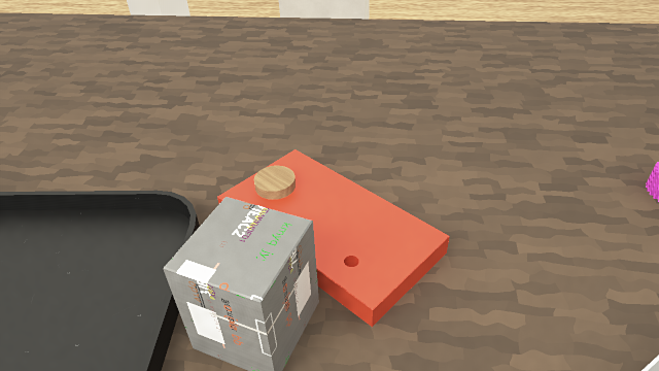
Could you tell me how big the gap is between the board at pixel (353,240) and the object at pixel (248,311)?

1cm

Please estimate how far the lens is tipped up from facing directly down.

50°

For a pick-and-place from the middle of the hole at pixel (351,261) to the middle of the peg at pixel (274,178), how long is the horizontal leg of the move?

10cm

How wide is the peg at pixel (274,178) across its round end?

3cm

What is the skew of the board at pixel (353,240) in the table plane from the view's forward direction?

45°

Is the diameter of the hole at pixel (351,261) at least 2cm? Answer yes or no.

no

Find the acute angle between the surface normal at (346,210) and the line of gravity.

0°

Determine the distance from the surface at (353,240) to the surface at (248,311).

12cm

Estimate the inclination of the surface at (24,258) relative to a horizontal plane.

0°

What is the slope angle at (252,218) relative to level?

0°

